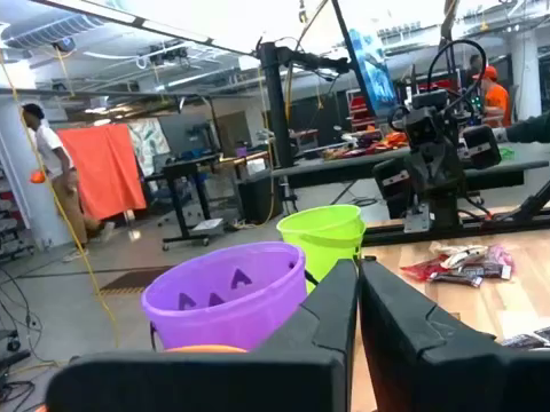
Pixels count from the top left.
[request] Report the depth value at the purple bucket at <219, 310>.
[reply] 30.7 centimeters
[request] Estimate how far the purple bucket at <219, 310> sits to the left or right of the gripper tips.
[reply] 9.7 centimeters to the left
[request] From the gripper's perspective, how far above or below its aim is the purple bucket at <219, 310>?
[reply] 12.8 centimeters down
